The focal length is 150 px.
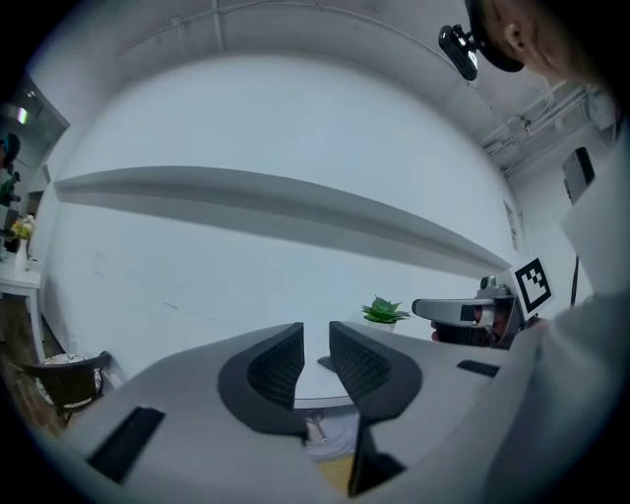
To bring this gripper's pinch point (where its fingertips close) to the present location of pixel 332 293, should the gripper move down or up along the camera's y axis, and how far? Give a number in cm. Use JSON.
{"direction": "down", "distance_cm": 10.2}

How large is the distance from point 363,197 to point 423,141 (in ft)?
2.15

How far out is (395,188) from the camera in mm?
479

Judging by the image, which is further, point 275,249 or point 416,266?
point 416,266

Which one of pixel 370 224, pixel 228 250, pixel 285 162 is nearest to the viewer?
pixel 285 162

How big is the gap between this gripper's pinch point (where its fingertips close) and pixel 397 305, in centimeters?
44.0

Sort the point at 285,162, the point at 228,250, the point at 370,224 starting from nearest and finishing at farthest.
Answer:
the point at 285,162, the point at 228,250, the point at 370,224

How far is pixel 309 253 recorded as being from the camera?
54.7cm

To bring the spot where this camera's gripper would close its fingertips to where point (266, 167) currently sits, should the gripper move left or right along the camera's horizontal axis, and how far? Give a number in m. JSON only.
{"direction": "left", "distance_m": 0.158}

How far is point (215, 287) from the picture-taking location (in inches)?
18.46

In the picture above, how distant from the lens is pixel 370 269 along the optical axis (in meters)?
0.58

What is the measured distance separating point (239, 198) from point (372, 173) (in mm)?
506

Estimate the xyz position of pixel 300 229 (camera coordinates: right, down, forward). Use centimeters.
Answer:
(-5.8, -8.5, 55.4)

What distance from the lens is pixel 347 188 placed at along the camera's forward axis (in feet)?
1.43

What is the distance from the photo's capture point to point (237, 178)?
42.3cm

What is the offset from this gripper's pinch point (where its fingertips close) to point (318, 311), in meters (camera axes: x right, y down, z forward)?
(0.001, 0.164, 0.413)

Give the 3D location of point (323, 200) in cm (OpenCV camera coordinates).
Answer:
(2.6, -18.3, 50.4)

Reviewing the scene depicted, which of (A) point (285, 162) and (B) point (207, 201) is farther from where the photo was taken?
(B) point (207, 201)

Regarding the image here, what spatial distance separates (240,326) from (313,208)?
20.44 inches

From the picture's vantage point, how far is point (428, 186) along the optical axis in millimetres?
529

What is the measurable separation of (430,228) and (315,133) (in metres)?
0.61

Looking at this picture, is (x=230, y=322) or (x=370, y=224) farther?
(x=370, y=224)

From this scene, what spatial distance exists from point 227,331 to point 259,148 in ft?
2.11

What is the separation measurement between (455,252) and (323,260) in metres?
0.85

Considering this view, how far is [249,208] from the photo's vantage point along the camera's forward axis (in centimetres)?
53.0

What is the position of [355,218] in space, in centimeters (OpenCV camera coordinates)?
(16.4, -14.2, 59.4)

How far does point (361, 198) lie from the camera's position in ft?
1.49
